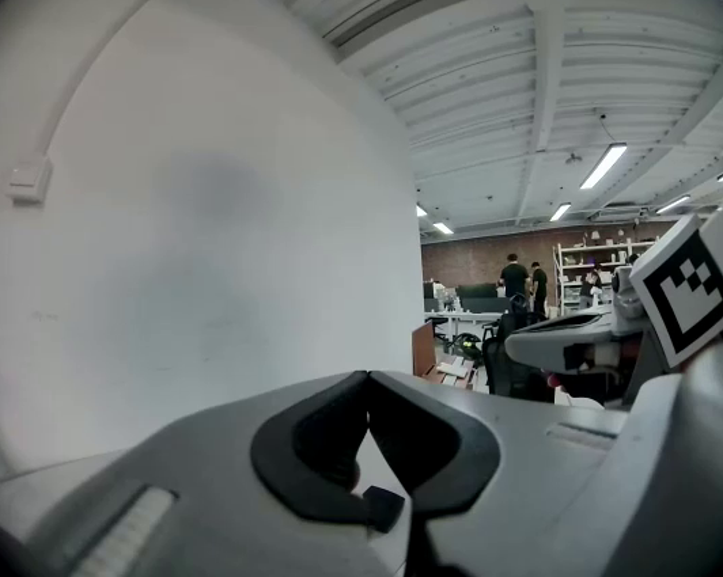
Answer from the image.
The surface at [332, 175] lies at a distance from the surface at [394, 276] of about 0.70 m.
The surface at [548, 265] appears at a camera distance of 3.94 m.
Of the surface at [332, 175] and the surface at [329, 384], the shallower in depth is the surface at [329, 384].
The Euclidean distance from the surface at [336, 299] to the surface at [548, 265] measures 5.66 m.
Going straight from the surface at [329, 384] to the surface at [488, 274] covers 5.37 m.
